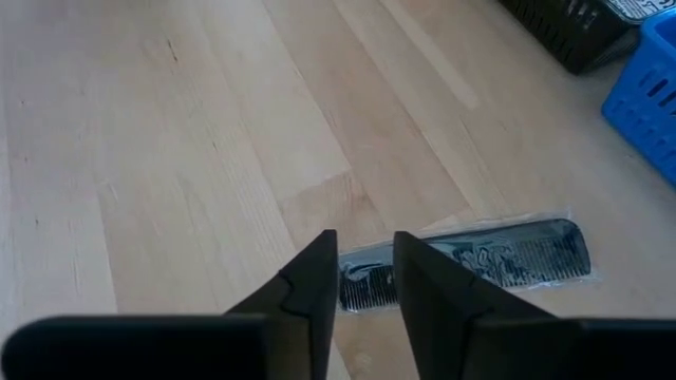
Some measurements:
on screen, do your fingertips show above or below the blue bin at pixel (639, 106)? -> Below.
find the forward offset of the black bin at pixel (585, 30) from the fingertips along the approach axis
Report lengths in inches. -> Roughly 4.5 inches.
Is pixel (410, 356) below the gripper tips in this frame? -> Yes.
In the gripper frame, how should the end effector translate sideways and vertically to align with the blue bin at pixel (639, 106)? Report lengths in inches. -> Right 5.8 inches and up 1.3 inches.
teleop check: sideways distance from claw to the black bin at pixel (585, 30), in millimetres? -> Right 128 millimetres.
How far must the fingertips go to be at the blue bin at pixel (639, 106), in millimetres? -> Roughly 175 millimetres.
